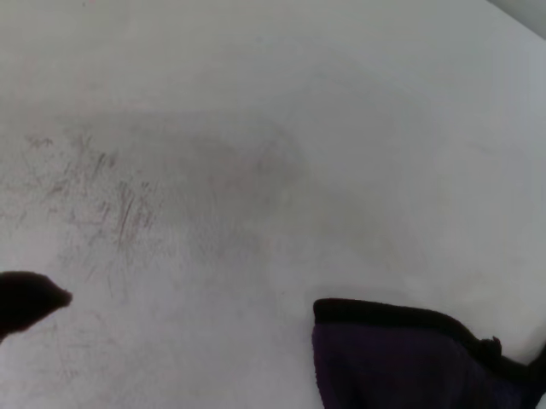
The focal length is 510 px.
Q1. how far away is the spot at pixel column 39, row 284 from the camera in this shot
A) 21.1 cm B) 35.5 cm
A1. A

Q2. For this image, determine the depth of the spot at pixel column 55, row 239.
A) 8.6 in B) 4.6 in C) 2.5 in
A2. A

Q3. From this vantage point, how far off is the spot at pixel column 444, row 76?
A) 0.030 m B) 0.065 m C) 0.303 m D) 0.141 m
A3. C

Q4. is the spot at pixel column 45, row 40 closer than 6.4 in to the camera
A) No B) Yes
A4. A

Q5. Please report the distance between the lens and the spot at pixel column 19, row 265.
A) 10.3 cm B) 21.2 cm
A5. B

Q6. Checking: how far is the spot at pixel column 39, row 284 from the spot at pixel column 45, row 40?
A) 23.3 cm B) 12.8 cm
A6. B

